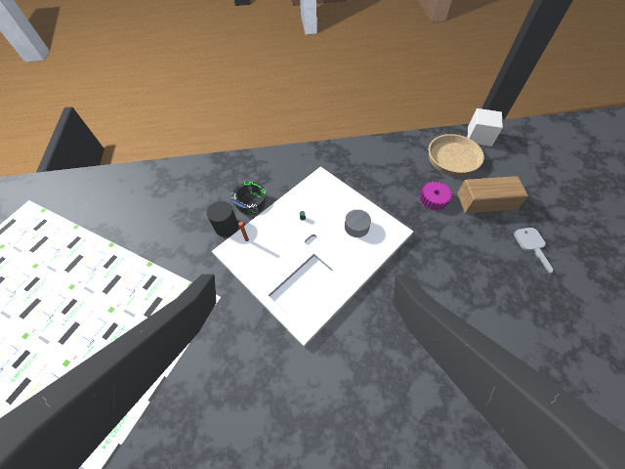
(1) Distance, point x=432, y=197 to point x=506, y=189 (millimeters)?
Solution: 80 mm.
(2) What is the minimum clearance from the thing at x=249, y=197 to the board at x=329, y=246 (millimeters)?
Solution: 6 mm.
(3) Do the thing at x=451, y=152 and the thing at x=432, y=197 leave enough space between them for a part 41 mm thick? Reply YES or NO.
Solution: NO.
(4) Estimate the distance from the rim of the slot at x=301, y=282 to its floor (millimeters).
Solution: 6 mm.
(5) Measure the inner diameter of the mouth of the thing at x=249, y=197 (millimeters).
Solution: 31 mm.
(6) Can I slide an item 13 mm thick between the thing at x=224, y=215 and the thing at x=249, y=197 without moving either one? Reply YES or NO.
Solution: NO.
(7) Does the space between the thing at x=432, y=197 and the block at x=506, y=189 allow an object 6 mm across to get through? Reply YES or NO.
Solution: YES.
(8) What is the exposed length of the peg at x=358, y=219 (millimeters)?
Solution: 14 mm.
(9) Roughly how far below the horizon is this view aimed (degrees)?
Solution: 58°.
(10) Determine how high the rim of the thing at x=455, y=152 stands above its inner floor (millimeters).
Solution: 9 mm.
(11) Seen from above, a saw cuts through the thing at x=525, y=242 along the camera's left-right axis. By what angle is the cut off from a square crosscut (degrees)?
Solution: 8°.
